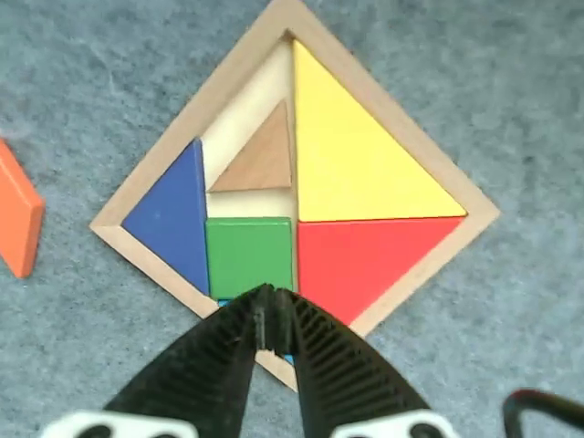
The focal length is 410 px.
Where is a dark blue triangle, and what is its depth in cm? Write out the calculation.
Location: (167, 219)
Edge pixels: (125, 219), (205, 216)
Size in the image = √((205 − 125)² + (219 − 216)²) = 80 px
Real size ≈ 3.3 cm
Distance from the camera = focal length × real size ÷ size in the image = 410 × 3.3 ÷ 80 = 16.9 cm
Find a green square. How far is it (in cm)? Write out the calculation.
Location: (248, 248)
Edge pixels: (208, 258), (291, 256)
Size in the image = √((291 − 208)² + (258 − 256)²) = 83 px
Real size ≈ 3.5 cm
Distance from the camera = focal length × real size ÷ size in the image = 410 × 3.5 ÷ 83 = 17.3 cm
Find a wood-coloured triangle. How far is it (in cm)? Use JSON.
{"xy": [260, 166], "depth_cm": 16.2}
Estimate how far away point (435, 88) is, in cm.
16.2
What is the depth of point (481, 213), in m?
0.17
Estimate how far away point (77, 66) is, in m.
0.16
